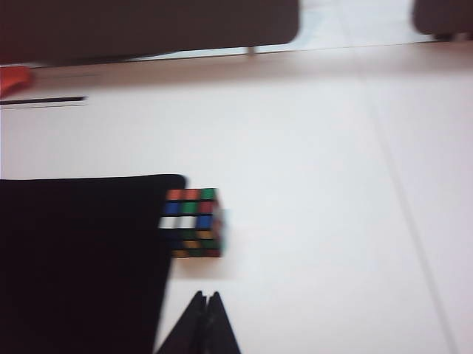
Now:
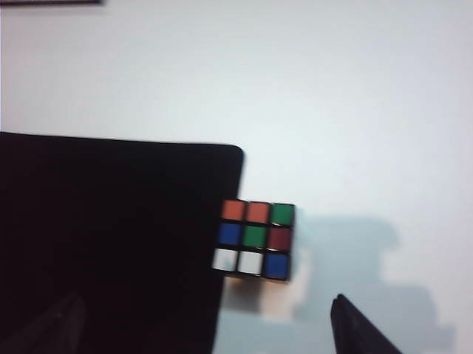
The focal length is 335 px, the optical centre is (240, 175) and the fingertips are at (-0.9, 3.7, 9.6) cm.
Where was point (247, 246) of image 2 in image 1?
[184, 213]
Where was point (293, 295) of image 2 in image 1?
[224, 263]
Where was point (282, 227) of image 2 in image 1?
[209, 201]
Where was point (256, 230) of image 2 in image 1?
[190, 204]
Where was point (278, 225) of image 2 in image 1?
[206, 199]
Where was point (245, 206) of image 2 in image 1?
[183, 192]
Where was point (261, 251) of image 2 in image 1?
[194, 215]
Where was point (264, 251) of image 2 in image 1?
[196, 214]
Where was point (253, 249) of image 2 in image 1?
[188, 214]
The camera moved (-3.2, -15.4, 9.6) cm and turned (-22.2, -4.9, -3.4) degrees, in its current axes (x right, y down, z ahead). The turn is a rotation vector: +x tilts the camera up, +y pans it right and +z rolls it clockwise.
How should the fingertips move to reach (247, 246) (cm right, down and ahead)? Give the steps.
In image 1: (184, 213)
Lens distortion: small
With the camera's turn undone = (184, 213) rotated by (22.2, 4.9, 3.4) degrees = (214, 78)
Parallax in y = 78 - 246 = -168 px
Pixels from centre = 78 - 175 = -97 px
Depth = (focal length * move down - pixels from centre * move ahead) / parallax = (335 * (-15.4) - (-97) * 9.6) / (-168) = (-5159 - (-931.2)) / (-168) = -4227.8 / (-168) = 25.2 cm
Right of the camera = (x - centre x) * depth / focal length = (247 - 240) * 25.2 / 335 = 0.5 cm
Down from the camera = (y - centre y) * depth / focal length = (246 - 175) * 25.2 / 335 = 5.3 cm
From the fingertips = (right, down, depth) - fingertips = (0.5, 5.3, 25.2) - (-0.9, 3.7, 9.6) = (1.4, 1.6, 15.6) cm
Is that point where the fingertips would close? no
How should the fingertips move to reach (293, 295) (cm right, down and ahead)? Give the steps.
In image 1: (224, 263)
Lens distortion: small
With the camera's turn undone = (224, 263) rotated by (22.2, 4.9, 3.4) degrees = (252, 131)
Parallax in y = 131 - 295 = -164 px
Pixels from centre = 131 - 175 = -44 px
Depth = (focal length * move down - pixels from centre * move ahead) / parallax = (335 * (-15.4) - (-44) * 9.6) / (-164) = (-5159 - (-422.4)) / (-164) = -4736.6 / (-164) = 28.9 cm
Right of the camera = (x - centre x) * depth / focal length = (293 - 240) * 28.9 / 335 = 4.6 cm
Down from the camera = (y - centre y) * depth / focal length = (295 - 175) * 28.9 / 335 = 10.4 cm
From the fingertips = (right, down, depth) - fingertips = (4.6, 10.4, 28.9) - (-0.9, 3.7, 9.6) = (5.5, 6.7, 19.3) cm
Is that point where the fingertips would close? no
